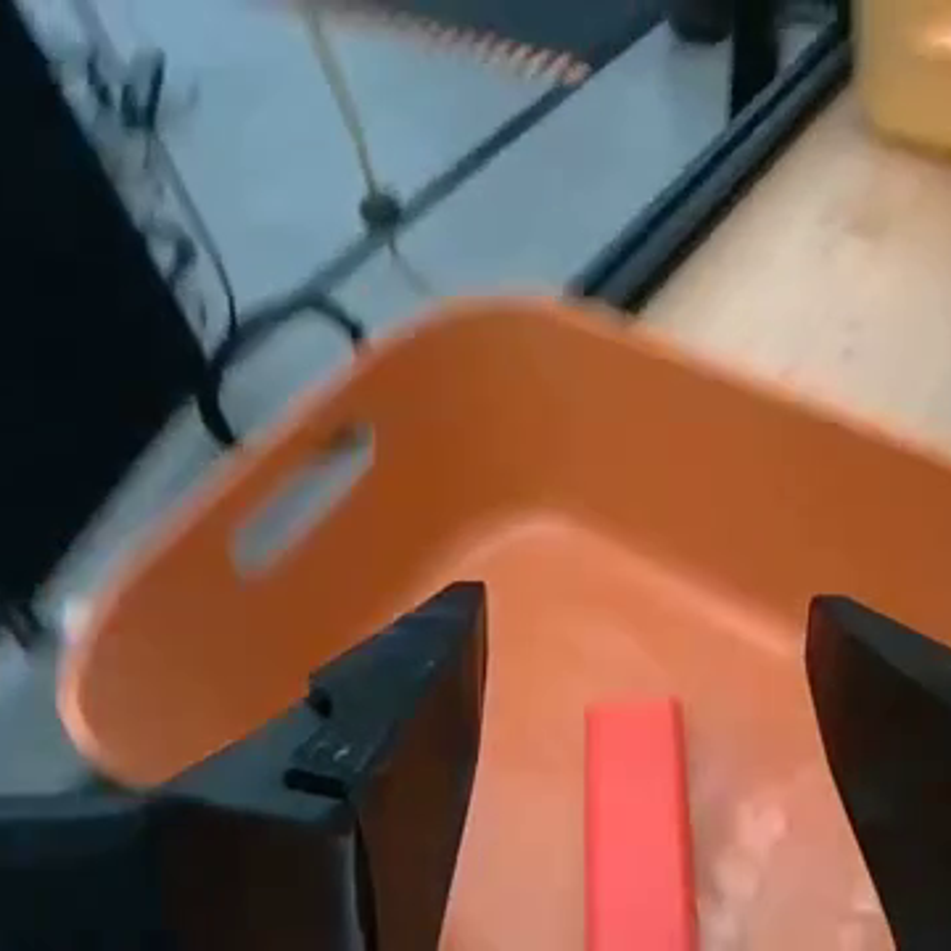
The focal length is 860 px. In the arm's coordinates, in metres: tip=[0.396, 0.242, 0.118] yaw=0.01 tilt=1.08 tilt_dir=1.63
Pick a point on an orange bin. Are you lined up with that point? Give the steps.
Orange bin: at (849, 503)
Spot straight below the gripper: (679, 886)
Offset right in the image ≈ 0.046 m
Offset up in the image ≈ 0.075 m
Image right, in the arm's axes = (cos(yaw), sin(yaw)) = (cos(0.01), sin(0.01)) = (1.000, 0.010)
Image up, in the arm's axes = (-sin(yaw), cos(yaw)) = (-0.010, 1.000)
Move = offset right * image right + offset up * image up = 0.046 * (1.000, 0.010) + 0.075 * (-0.010, 1.000) = (0.045, 0.075) m
Goal = tip + move = (0.396, 0.242) + (0.045, 0.075) = (0.441, 0.317) m
Length of the move = sqrt(0.045^2 + 0.075^2) = 0.087 m
Lined up (within 0.02 m)? 0.087 >= 0.02, so no
